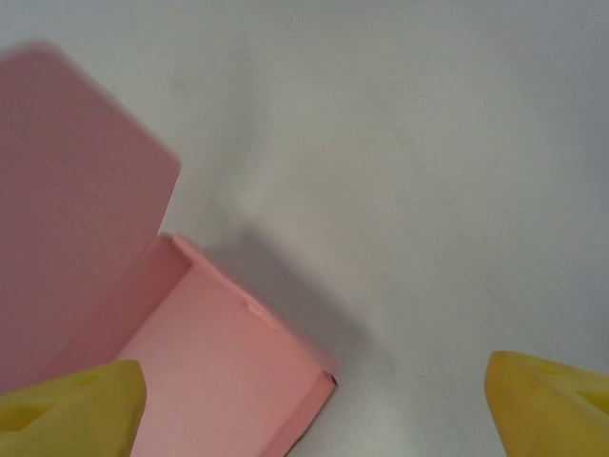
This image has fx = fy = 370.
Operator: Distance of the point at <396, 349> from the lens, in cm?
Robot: 19.5 cm or so.
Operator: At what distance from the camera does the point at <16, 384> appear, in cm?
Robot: Around 14.3 cm.
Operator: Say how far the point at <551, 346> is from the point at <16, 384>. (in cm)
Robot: My estimate is 24.2 cm.
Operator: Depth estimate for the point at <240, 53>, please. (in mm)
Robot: Its depth is about 248 mm.
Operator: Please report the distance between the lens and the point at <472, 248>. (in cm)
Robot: It's 20.3 cm away.
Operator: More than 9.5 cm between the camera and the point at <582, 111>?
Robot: yes
